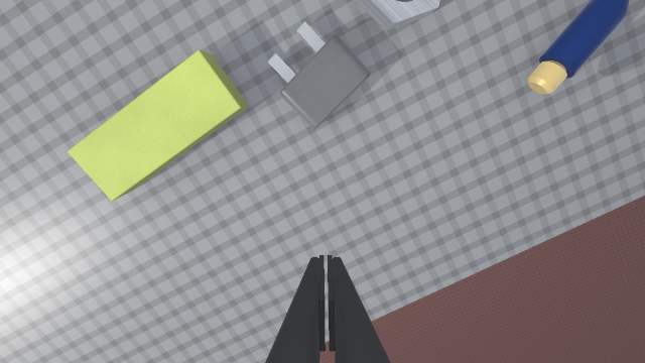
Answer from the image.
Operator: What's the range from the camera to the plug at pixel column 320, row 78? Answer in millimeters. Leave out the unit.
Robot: 167
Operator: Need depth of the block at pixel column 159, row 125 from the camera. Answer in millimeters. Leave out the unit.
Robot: 166
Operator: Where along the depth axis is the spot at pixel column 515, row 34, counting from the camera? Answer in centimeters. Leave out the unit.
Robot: 17.7
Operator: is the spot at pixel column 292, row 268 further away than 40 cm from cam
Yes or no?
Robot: no
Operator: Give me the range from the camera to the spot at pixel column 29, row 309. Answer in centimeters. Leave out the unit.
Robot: 21.7
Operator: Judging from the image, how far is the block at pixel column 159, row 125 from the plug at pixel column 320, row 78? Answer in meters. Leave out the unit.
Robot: 0.087
